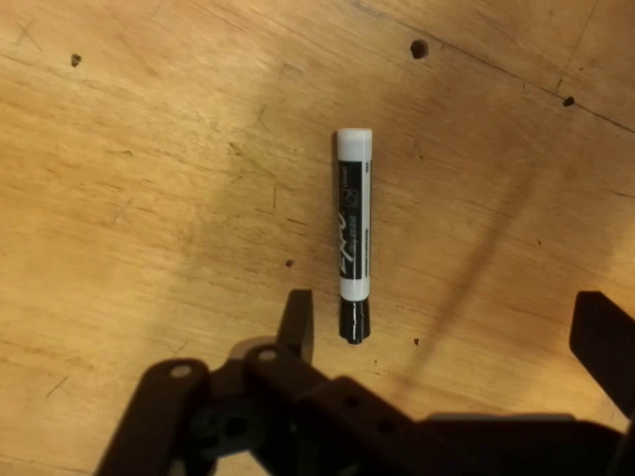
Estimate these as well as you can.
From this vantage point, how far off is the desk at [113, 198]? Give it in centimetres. 26.0 cm from the camera.
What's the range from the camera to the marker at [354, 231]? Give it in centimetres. It's roughly 25.5 cm from the lens.
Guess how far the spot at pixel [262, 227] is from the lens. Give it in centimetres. Maybe 26.9 cm.
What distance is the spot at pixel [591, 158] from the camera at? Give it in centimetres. Close to 27.0 cm.
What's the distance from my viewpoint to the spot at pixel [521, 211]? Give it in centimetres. Its depth is about 27.6 cm.
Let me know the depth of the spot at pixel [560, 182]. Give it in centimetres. Roughly 27.3 cm from the viewpoint.
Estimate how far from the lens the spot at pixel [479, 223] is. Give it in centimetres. The camera is 27.6 cm from the spot at pixel [479, 223].
